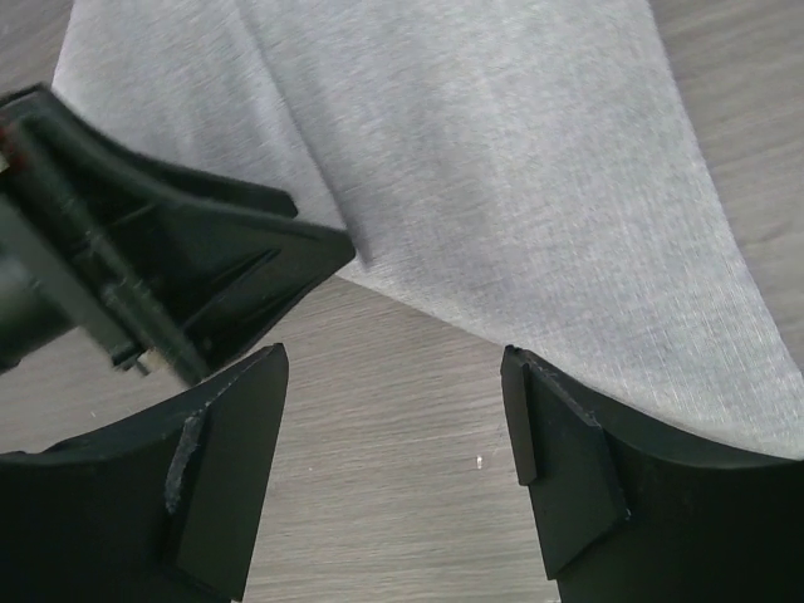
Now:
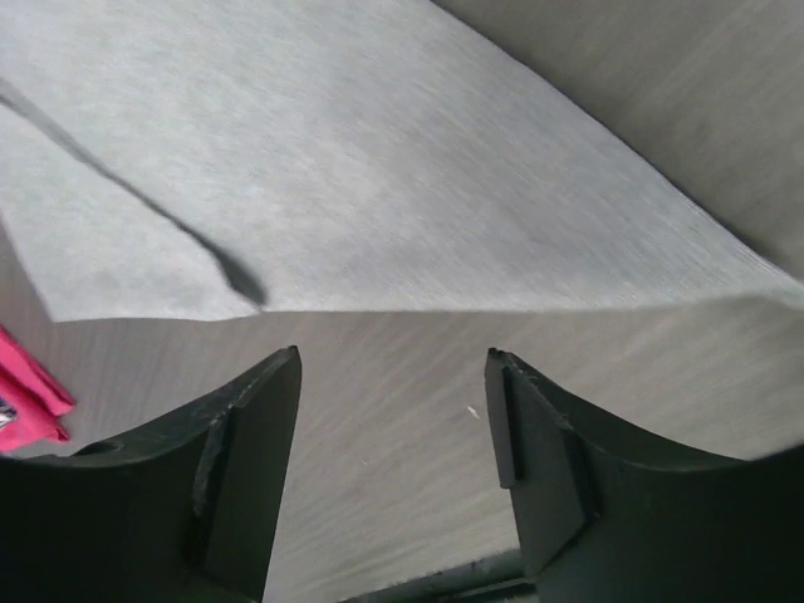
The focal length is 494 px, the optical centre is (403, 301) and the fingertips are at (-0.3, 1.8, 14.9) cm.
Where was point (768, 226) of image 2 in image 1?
out of view
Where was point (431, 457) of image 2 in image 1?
[397, 489]
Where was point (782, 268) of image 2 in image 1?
out of view
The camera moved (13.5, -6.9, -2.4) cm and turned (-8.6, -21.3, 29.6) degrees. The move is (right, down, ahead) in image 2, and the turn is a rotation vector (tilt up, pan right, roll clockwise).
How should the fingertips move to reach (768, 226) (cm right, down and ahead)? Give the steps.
In image 1: out of view, so can't triangulate
Estimated depth ≈ 16.4 cm
Right of the camera ≈ 12.3 cm
Down from the camera ≈ -2.5 cm
From the fingertips = (right, down, depth) - fingertips = (12.3, -2.5, 16.4) - (-0.3, 1.8, 14.9) = (12.6, -4.3, 1.5) cm
Between the fingers? no
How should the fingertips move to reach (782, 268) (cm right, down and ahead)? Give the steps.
In image 1: out of view, so can't triangulate
Estimated depth ≈ 16.9 cm
Right of the camera = (x - centre x) · depth / focal length = (782 - 403) · 16.9 / 494 = 13.0 cm
Down from the camera = (y - centre y) · depth / focal length = (268 - 301) · 16.9 / 494 = -1.1 cm
From the fingertips = (right, down, depth) - fingertips = (13.0, -1.1, 16.9) - (-0.3, 1.8, 14.9) = (13.3, -2.9, 2.0) cm
Between the fingers? no
